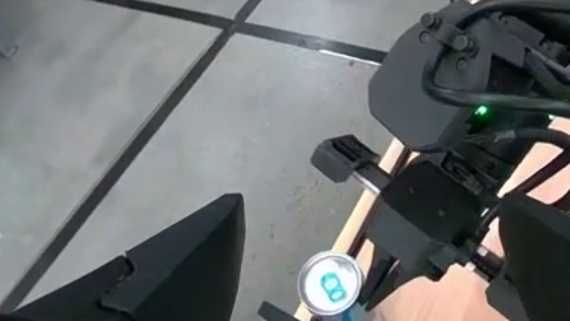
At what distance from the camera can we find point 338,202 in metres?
1.61

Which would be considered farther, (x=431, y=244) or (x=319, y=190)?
(x=319, y=190)

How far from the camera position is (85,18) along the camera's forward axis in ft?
8.83

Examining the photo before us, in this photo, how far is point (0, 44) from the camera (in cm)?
270.3

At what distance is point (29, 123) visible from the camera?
7.585ft

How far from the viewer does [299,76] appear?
1982 mm

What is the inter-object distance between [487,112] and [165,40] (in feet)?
7.51

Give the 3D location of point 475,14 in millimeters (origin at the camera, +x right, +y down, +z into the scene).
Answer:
(98, -75, 241)

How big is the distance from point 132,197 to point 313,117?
28.75 inches

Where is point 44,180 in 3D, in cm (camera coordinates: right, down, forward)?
(-96.1, 7.9, 206.7)

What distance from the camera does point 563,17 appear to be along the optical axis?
26.1 cm

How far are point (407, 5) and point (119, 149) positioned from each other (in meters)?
1.34

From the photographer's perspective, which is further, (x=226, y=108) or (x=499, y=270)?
(x=226, y=108)

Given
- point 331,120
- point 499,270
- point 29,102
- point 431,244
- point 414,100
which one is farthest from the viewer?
point 29,102

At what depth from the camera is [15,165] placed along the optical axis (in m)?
2.17

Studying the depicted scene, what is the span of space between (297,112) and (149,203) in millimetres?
637

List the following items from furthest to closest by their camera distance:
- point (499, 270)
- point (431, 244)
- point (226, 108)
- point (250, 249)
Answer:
1. point (226, 108)
2. point (250, 249)
3. point (499, 270)
4. point (431, 244)

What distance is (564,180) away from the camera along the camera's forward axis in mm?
525

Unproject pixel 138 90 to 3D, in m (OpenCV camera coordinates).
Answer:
(-0.642, -0.315, 2.220)

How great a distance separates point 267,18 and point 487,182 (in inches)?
81.24

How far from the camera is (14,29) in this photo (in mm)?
2837

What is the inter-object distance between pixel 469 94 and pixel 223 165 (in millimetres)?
1631

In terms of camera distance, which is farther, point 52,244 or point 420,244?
point 52,244
